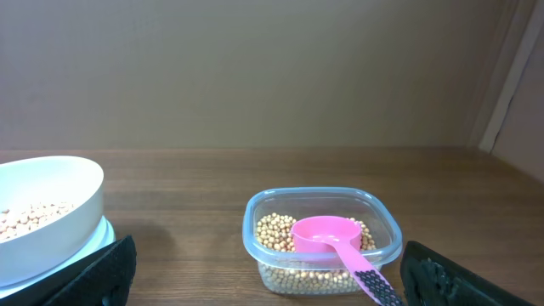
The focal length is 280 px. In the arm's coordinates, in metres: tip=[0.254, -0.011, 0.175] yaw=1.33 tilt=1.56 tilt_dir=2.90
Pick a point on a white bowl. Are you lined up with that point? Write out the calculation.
White bowl: at (55, 178)
Spot straight below the gripper: below the picture
Error right in the picture ≈ -0.272 m
Error up in the picture ≈ 0.229 m
Picture right, in the arm's axes = (cos(yaw), sin(yaw)) = (cos(1.33), sin(1.33)) = (0.238, 0.971)
Picture up, in the arm's axes = (-sin(yaw), cos(yaw)) = (-0.971, 0.238)
Move = error right × picture right + error up × picture up = -0.272 × (0.238, 0.971) + 0.229 × (-0.971, 0.238) = (-0.287, -0.210) m
New position = tip + move = (0.254, -0.011) + (-0.287, -0.210) = (-0.033, -0.221) m
Distance to move = √((-0.287)² + (-0.210)²) = 0.356 m
Lined up (within 0.02 m)? 0.356 ≥ 0.02, so no
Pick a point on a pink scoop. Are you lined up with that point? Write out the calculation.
Pink scoop: at (324, 233)
Spot straight below the gripper: below the picture
Error right in the picture ≈ 0.065 m
Error up in the picture ≈ 0.181 m
Picture right, in the arm's axes = (cos(yaw), sin(yaw)) = (cos(1.33), sin(1.33)) = (0.238, 0.971)
Picture up, in the arm's axes = (-sin(yaw), cos(yaw)) = (-0.971, 0.238)
Move = error right × picture right + error up × picture up = 0.065 × (0.238, 0.971) + 0.181 × (-0.971, 0.238) = (-0.160, 0.106) m
New position = tip + move = (0.254, -0.011) + (-0.160, 0.106) = (0.094, 0.095) m
Distance to move = √((-0.160)² + 0.106²) = 0.192 m
Lined up (within 0.02 m)? 0.192 ≥ 0.02, so no
